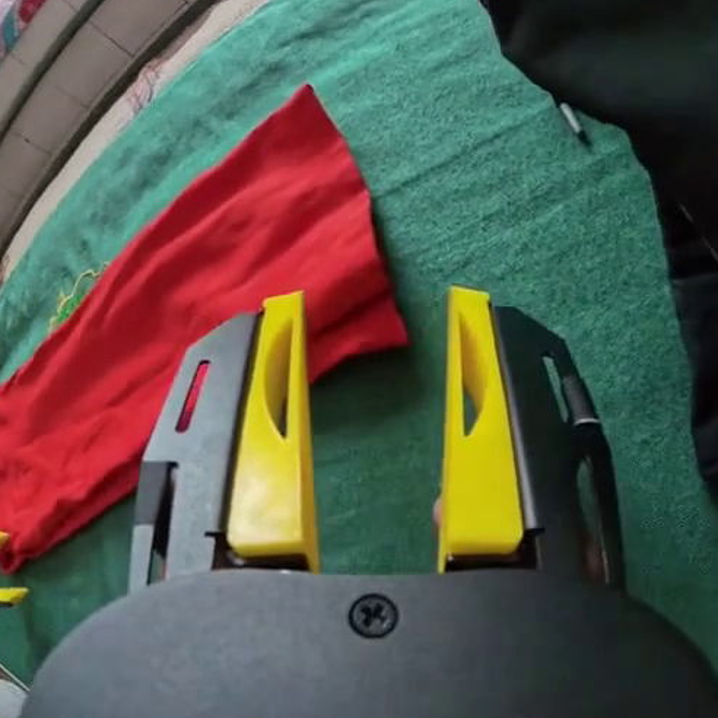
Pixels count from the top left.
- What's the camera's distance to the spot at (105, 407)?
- Approx. 15.8 in.
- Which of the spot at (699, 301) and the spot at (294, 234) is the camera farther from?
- The spot at (294, 234).
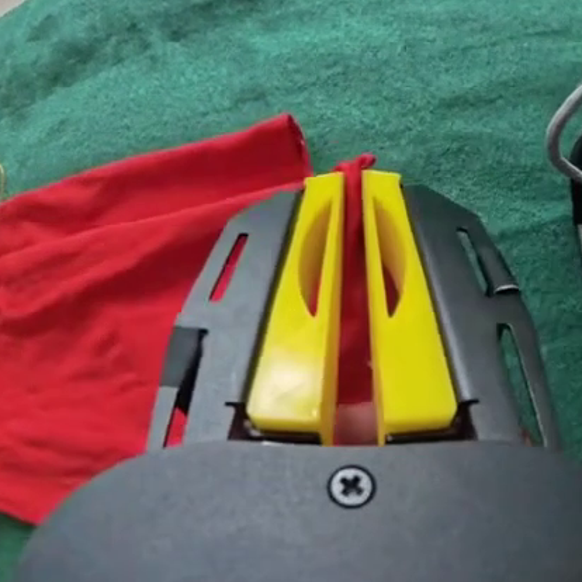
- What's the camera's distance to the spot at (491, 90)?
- Approx. 8.7 in.
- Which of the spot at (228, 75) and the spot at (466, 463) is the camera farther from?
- The spot at (228, 75).
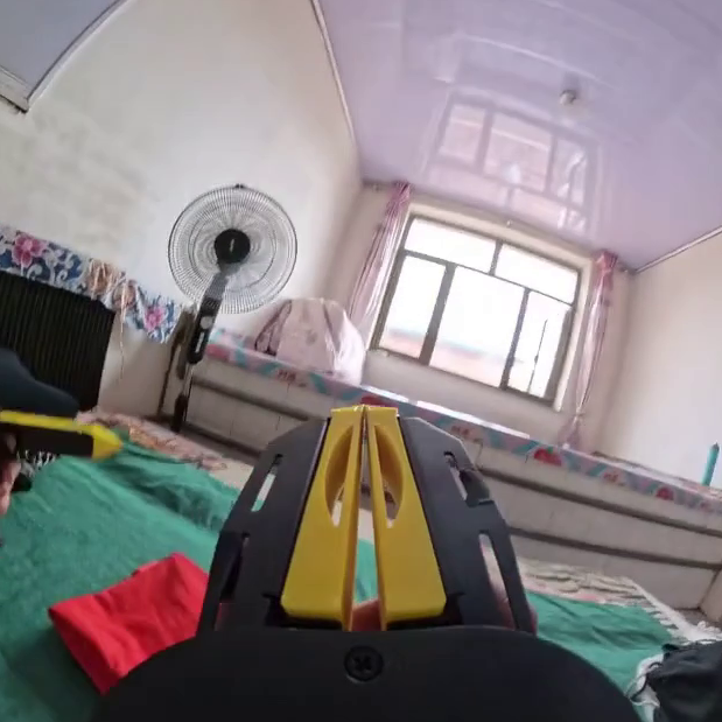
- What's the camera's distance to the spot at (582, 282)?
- Approx. 160.2 in.
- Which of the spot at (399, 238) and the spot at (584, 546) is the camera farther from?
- The spot at (399, 238).
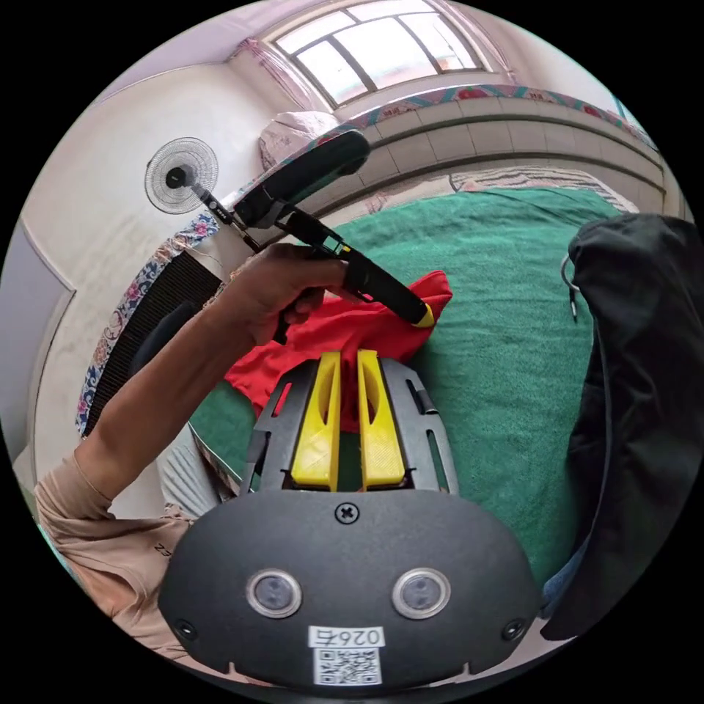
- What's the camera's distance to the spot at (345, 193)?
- Approx. 51.4 in.
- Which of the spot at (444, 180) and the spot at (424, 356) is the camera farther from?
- The spot at (444, 180).
